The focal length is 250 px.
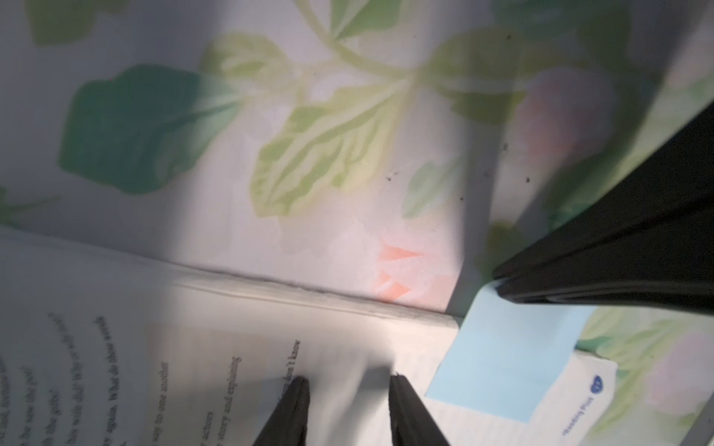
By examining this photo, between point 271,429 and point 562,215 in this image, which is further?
point 562,215

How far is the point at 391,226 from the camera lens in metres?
0.088

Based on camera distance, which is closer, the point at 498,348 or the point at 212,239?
the point at 212,239

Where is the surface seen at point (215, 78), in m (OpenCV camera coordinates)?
(-0.040, -0.040, 0.072)

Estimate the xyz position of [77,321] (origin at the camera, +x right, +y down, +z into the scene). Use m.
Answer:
(-0.086, 0.027, 0.077)

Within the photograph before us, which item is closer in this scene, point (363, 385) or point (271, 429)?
point (271, 429)

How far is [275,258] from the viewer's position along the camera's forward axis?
0.085 metres

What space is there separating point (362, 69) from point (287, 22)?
2.4 centimetres

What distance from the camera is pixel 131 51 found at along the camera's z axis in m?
0.068

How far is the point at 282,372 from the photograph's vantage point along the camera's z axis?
0.290 feet

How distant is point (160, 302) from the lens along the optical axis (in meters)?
0.080

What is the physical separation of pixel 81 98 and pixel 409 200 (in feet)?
0.327

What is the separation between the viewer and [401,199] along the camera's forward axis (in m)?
0.087

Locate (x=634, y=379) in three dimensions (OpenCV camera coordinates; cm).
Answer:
(14.1, 7.0, 12.4)

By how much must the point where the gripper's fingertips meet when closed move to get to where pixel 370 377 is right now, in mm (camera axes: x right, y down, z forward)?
(7, 2, -2)

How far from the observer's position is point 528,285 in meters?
0.084

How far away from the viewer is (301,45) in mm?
73

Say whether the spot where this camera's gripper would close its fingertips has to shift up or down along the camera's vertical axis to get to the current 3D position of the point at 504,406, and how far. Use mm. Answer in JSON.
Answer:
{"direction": "down", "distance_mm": 23}

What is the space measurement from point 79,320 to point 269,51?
0.318 feet

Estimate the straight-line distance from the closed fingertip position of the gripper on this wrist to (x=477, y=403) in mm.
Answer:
57

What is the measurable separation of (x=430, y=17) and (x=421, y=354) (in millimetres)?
107

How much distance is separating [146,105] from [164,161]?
0.58 inches

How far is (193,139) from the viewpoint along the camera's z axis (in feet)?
0.245

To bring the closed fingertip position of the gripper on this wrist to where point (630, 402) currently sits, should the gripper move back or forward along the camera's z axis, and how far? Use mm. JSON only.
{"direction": "forward", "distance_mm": 32}

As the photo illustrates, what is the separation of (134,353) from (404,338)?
0.298 feet
